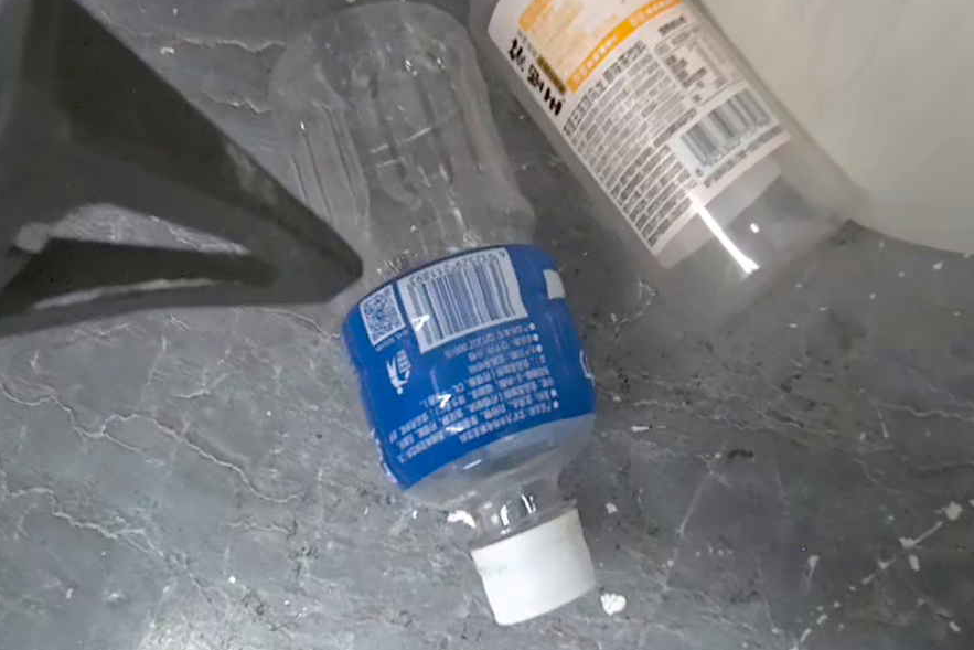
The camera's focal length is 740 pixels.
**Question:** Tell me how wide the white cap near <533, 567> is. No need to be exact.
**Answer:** 28 millimeters

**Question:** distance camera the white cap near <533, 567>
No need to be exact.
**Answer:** 190 millimeters

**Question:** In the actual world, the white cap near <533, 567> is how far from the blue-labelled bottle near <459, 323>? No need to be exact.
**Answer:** 61 millimeters

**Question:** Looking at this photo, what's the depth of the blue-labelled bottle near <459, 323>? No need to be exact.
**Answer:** 184 millimeters

